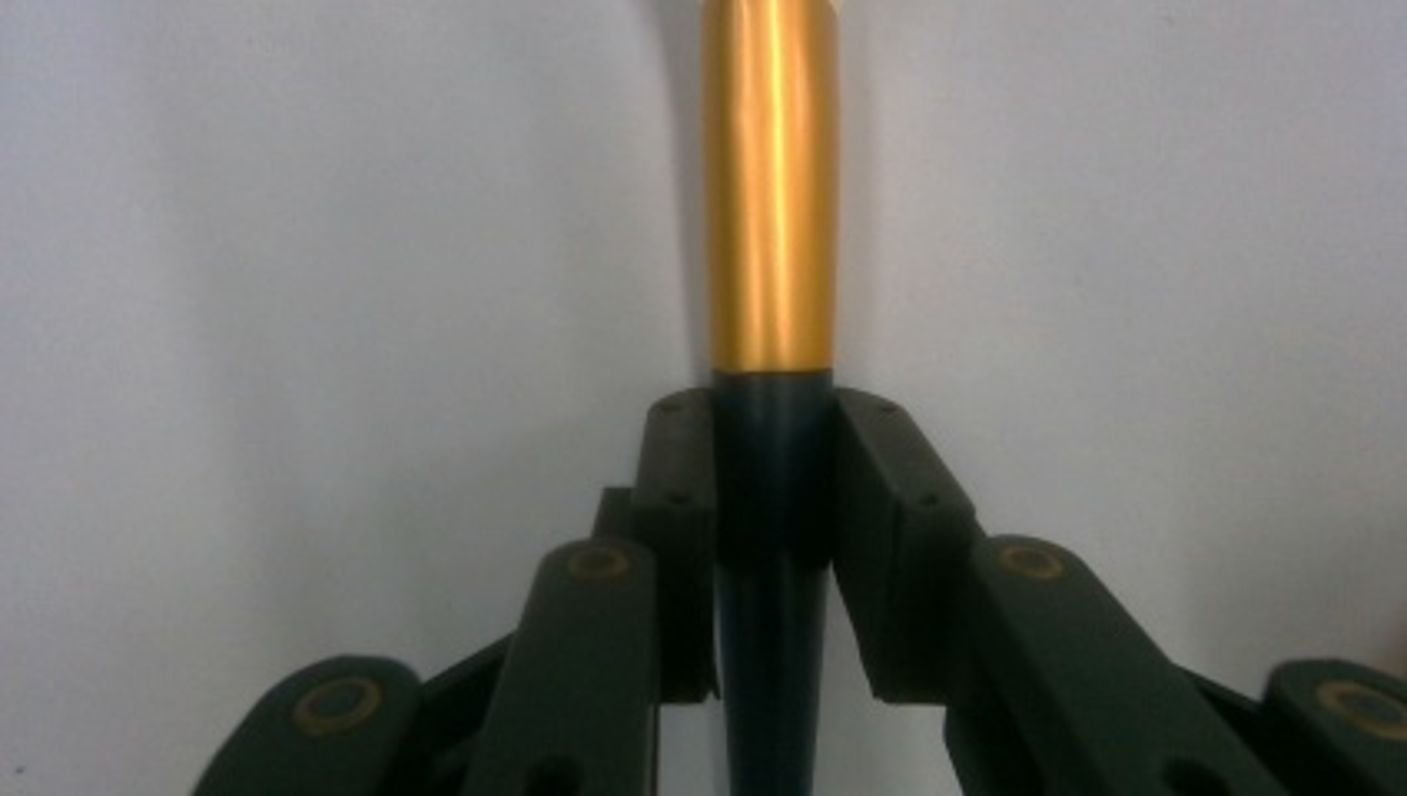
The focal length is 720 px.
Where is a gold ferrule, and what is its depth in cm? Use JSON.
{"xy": [768, 38], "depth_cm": 7.8}
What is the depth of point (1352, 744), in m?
0.052
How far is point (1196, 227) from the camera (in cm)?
10.8
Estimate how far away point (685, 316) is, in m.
0.108
